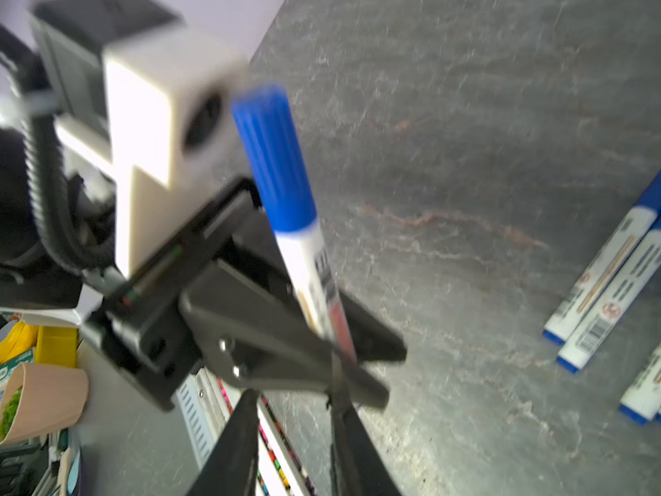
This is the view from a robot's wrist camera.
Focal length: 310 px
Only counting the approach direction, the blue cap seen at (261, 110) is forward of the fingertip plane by 1.0cm.
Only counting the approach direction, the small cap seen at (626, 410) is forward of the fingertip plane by 5.8cm.
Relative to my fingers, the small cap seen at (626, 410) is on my right.
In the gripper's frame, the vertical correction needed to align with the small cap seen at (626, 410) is 9.1cm down.
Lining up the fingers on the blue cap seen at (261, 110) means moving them 0.6cm left and 7.9cm up.
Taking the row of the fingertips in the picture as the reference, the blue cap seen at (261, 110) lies above it.
